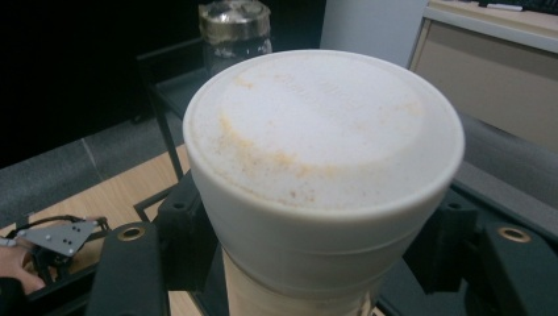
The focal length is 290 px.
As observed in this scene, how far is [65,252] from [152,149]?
4.413ft

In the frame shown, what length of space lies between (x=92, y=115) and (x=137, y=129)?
26.1 centimetres

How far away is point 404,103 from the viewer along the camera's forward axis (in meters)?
0.065

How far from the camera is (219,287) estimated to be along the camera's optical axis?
44.9 centimetres

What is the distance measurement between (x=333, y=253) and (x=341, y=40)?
193.6 centimetres

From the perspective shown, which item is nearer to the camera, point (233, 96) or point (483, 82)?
point (233, 96)

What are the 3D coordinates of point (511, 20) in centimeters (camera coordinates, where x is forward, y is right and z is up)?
(99.0, 81.0, 47.8)

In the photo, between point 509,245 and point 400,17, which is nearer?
point 509,245

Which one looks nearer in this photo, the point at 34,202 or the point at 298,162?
the point at 298,162

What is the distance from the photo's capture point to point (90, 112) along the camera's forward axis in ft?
5.064

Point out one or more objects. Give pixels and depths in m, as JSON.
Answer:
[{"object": "lid", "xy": [323, 132], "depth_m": 0.059}]

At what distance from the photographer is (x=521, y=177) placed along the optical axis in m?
1.408

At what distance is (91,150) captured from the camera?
1617 mm

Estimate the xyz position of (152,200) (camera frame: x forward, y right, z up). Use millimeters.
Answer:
(436, -193, -66)

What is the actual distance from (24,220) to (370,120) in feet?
1.980

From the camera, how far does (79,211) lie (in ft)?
1.884

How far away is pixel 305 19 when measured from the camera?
1854mm

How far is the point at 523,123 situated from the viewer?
111.0 cm
